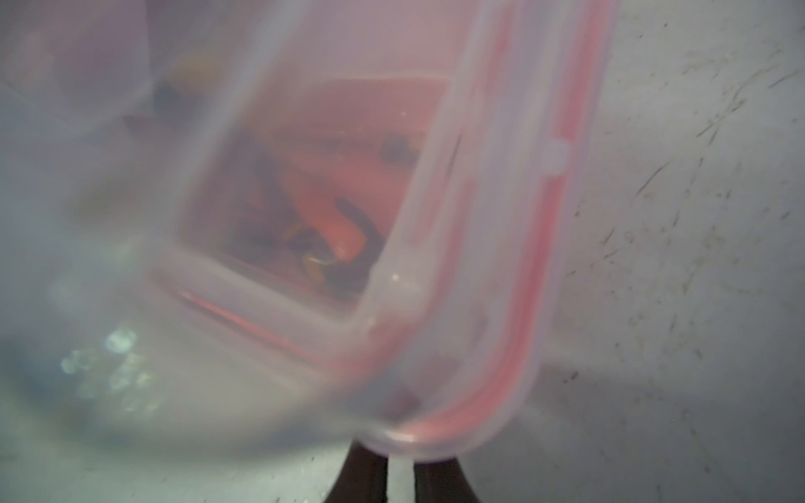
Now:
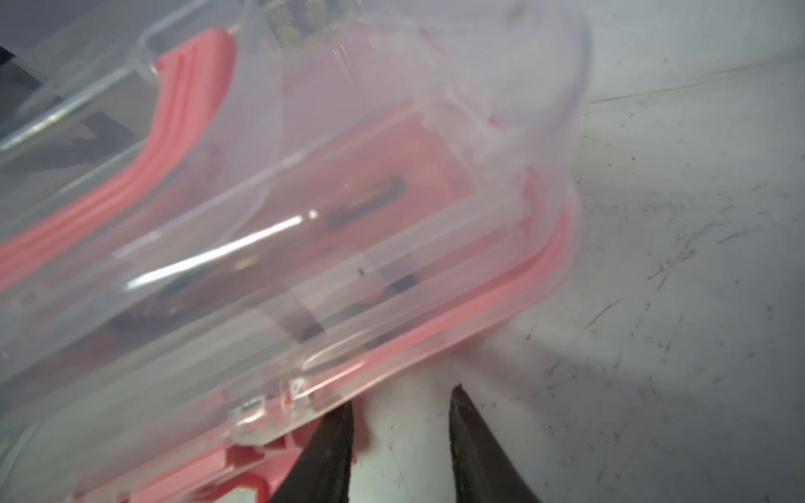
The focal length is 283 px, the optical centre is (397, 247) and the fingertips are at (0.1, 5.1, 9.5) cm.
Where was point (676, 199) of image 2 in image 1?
[718, 55]
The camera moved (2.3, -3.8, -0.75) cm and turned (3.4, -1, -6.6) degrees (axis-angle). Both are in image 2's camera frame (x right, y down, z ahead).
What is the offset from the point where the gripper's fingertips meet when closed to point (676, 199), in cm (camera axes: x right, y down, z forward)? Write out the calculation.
In image 1: (718, 55)
Lens distortion: small, but non-square pixels can throw off triangulation
Depth ≈ 14.9 cm
Right of the camera ≈ 14.8 cm
Down from the camera ≈ -2.4 cm
Offset = (right, down, depth) - fingertips = (14.8, -2.4, 14.9) - (0.1, 5.1, 9.5) = (14.7, -7.5, 5.4) cm
Between the fingers? no
